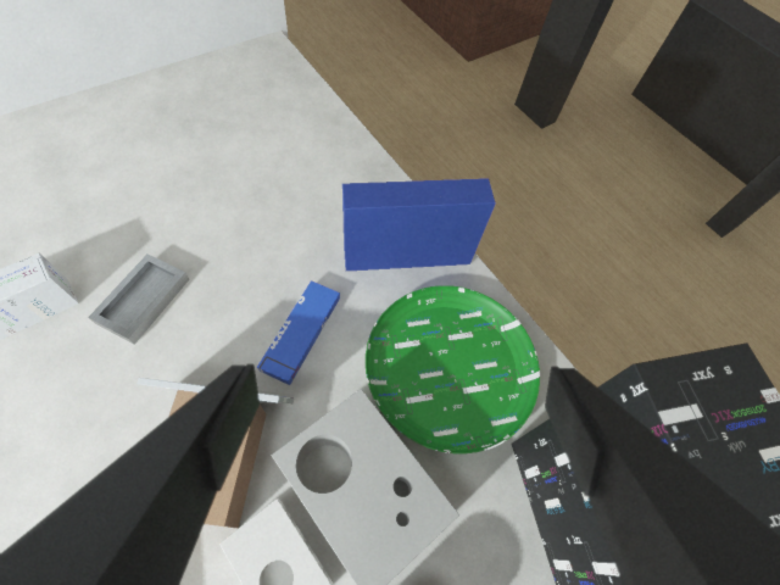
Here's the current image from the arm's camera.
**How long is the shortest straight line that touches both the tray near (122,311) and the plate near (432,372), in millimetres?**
roughly 216 mm

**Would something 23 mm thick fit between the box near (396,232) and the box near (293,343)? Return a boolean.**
true

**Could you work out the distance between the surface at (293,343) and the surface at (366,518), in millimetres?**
roughly 186 mm

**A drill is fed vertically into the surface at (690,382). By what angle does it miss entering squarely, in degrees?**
roughly 0 deg

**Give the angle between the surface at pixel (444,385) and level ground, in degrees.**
roughly 0 deg

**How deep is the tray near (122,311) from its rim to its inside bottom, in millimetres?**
roughly 8 mm

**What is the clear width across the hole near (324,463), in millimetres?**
roughly 48 mm

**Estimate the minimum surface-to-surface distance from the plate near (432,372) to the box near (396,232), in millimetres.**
roughly 36 mm

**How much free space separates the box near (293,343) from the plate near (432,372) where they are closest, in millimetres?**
roughly 52 mm

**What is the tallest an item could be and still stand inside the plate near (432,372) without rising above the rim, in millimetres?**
roughly 15 mm

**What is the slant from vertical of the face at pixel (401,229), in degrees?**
roughly 0 deg

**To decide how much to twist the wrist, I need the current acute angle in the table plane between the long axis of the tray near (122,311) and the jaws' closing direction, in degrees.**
roughly 65 deg

